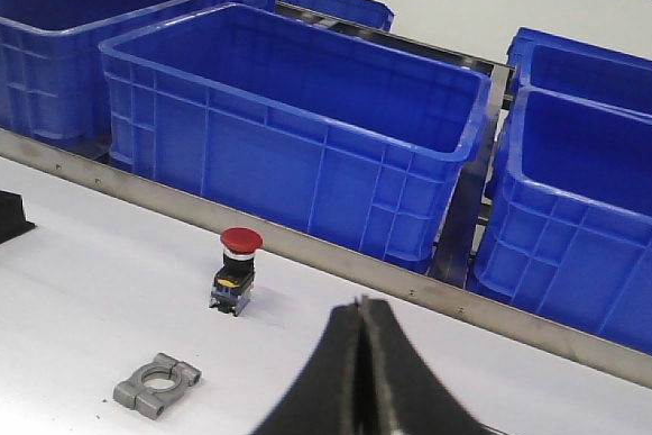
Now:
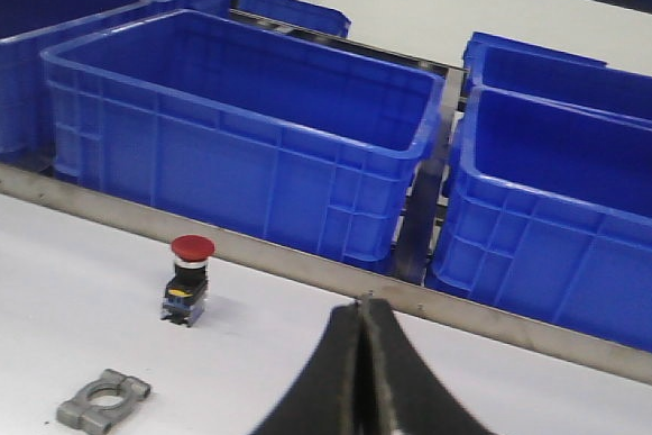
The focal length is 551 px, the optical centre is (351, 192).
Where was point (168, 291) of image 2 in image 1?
[217, 281]
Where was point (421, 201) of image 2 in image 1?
[463, 202]
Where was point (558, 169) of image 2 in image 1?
[606, 174]
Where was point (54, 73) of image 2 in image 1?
[110, 65]
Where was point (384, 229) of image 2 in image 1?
[427, 230]
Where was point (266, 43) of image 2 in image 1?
[312, 38]
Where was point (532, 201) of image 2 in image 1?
[581, 210]
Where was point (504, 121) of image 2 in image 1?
[552, 124]
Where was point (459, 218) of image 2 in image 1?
[504, 223]
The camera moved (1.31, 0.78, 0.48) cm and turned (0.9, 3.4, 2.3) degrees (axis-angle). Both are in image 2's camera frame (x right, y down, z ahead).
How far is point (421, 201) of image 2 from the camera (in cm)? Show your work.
Match in image 1: (463, 202)
Lens distortion: small
Without the rotation = (463, 202) rotated by (-0.9, -3.4, -2.3) degrees = (430, 207)
Shift in x = 430 - 421 = 9 px, too small to triangulate
Estimated depth ≈ 78.5 cm
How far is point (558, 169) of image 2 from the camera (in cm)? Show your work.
Match in image 1: (606, 174)
Lens distortion: small
Without the rotation = (606, 174) rotated by (-0.9, -3.4, -2.3) degrees = (566, 174)
Shift in x = 566 - 558 = 8 px, too small to triangulate
Estimated depth ≈ 83.1 cm
